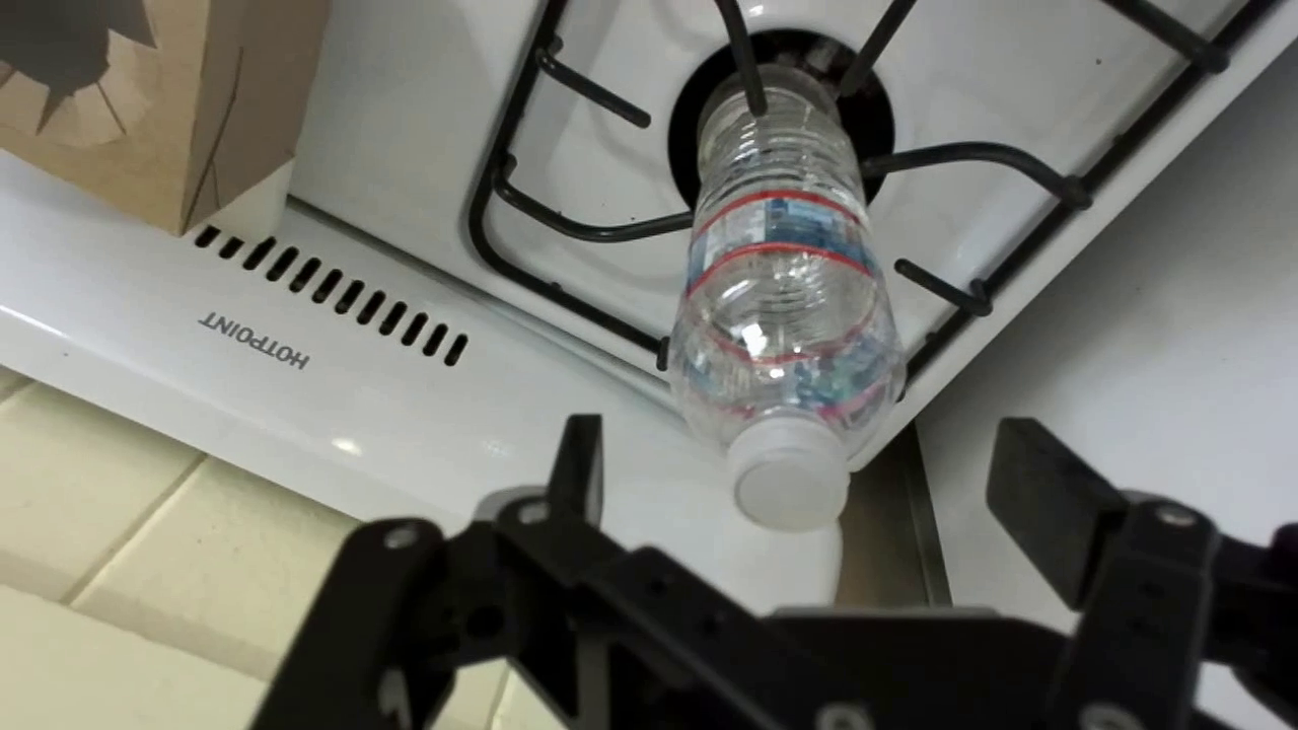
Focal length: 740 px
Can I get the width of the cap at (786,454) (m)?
approx. 0.026 m

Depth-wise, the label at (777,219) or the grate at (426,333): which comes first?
the label

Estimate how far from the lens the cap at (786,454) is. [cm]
approx. 16.6 cm

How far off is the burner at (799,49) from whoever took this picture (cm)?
approx. 31.7 cm

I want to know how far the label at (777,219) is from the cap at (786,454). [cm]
approx. 7.9 cm

